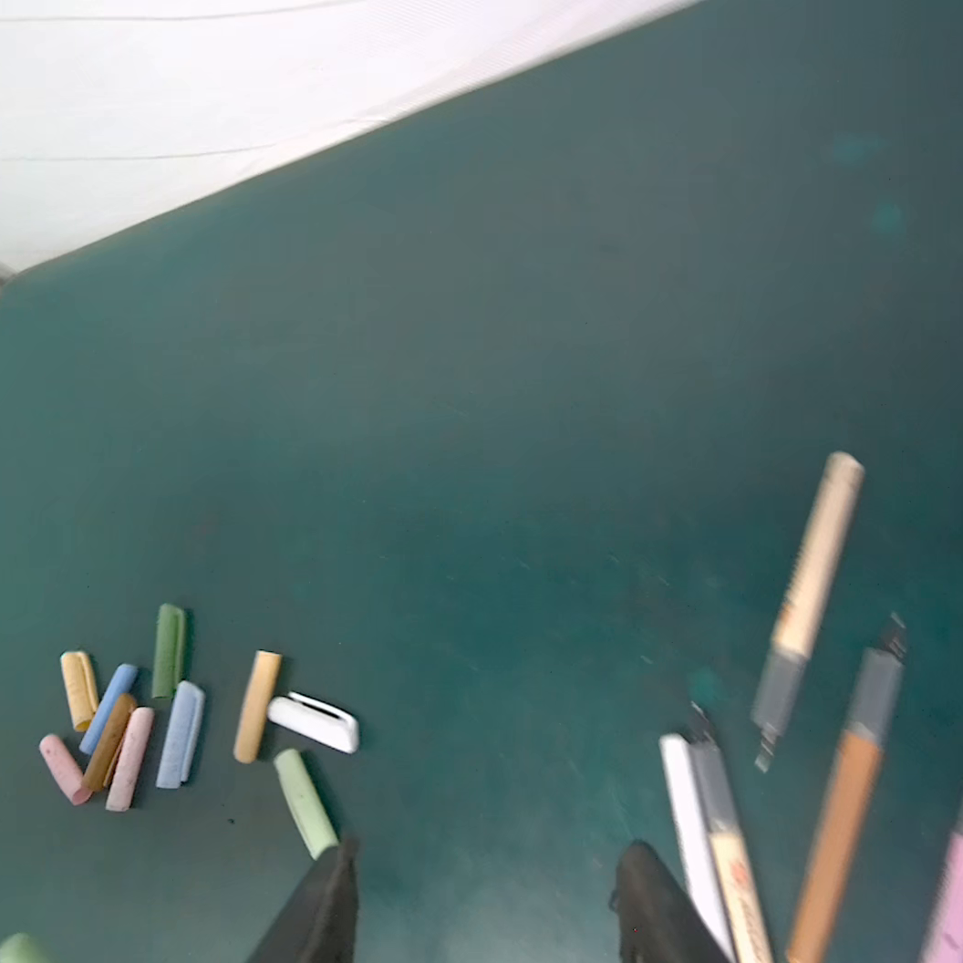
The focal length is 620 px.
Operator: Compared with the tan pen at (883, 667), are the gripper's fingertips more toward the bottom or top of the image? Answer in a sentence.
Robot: The gripper's fingertips are nearer the bottom of the image than the tan pen at (883, 667).
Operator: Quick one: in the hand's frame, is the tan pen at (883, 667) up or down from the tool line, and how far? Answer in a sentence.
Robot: Move the gripper 60 mm down.
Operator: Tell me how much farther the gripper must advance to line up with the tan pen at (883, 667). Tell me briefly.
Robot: 120 mm along the approach axis.
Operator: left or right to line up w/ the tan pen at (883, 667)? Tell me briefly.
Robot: Right, no doubt.
